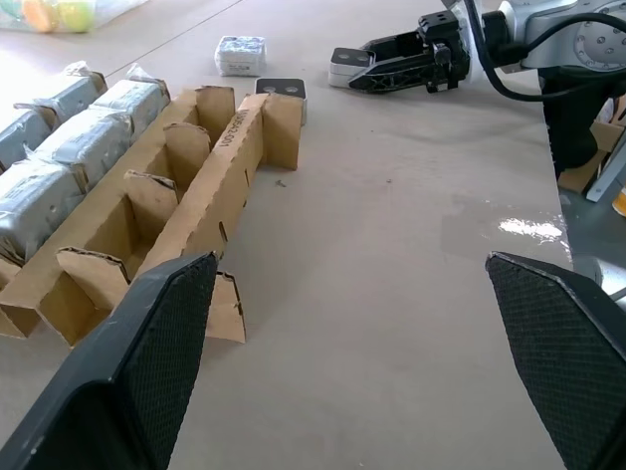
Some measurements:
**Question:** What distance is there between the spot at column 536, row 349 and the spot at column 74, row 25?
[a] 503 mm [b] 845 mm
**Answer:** [a] 503 mm

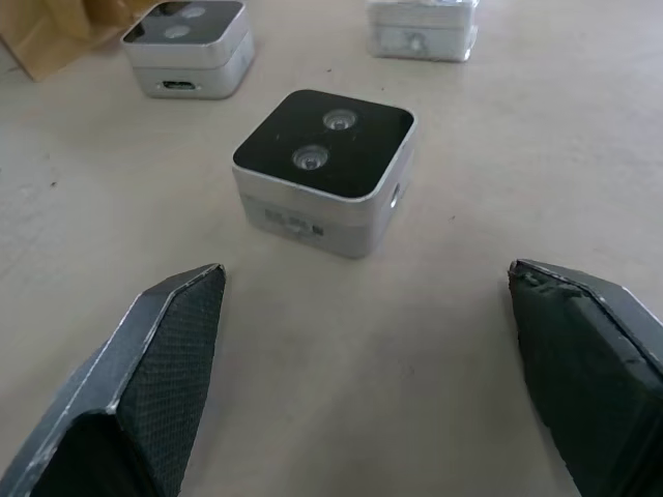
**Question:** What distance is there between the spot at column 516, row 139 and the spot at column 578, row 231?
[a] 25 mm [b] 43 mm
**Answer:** [b] 43 mm

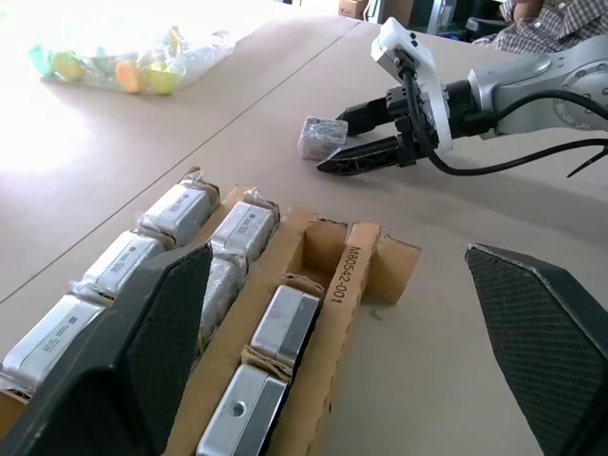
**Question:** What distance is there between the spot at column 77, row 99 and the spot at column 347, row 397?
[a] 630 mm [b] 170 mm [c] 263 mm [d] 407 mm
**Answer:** [d] 407 mm

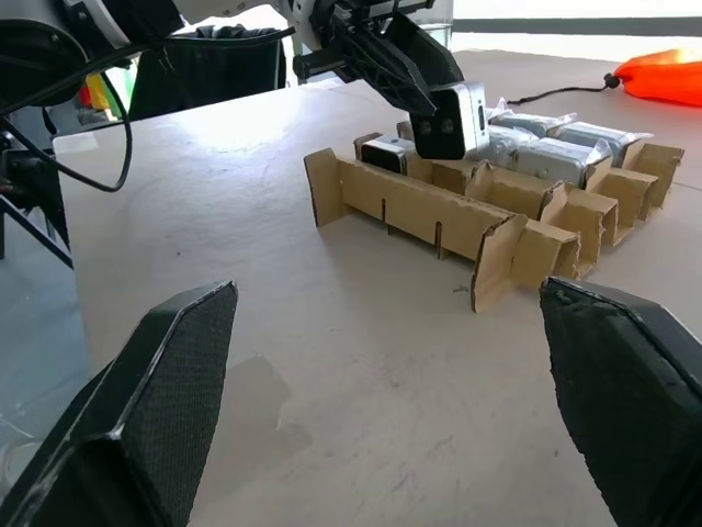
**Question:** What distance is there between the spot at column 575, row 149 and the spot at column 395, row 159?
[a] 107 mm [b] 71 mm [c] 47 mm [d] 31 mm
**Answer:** [a] 107 mm

